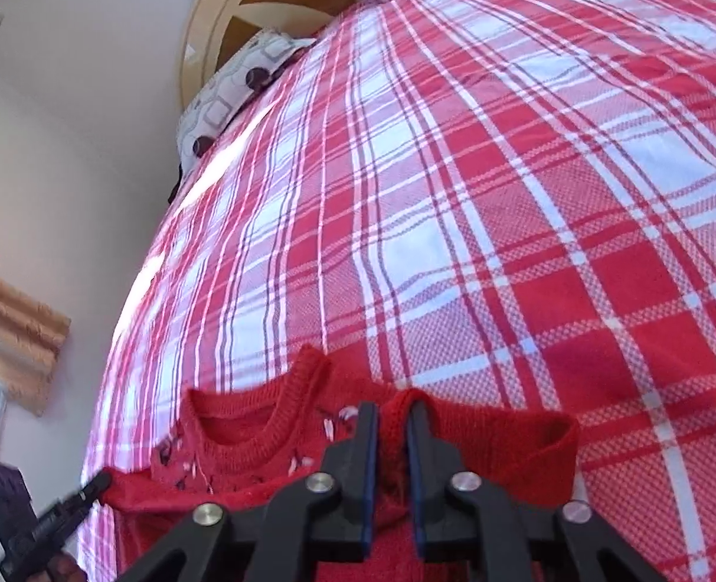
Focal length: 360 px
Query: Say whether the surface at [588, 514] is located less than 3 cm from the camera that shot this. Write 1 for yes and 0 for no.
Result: 0
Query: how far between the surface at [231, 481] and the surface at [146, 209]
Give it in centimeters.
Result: 196.7 cm.
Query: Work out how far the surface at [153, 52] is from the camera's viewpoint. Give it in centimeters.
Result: 117.5 cm.
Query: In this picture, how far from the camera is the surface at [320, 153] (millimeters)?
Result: 406 mm.
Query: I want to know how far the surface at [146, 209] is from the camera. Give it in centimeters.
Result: 174.8 cm.
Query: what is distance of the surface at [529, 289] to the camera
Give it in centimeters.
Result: 15.9 cm.
